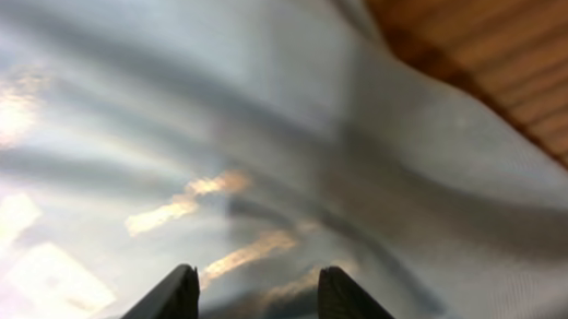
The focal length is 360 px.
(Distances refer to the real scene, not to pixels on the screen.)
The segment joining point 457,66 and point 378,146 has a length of 1 in.
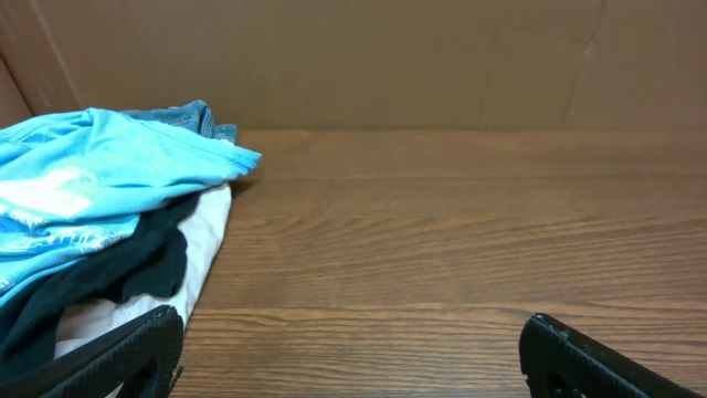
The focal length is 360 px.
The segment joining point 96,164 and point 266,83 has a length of 11 in.
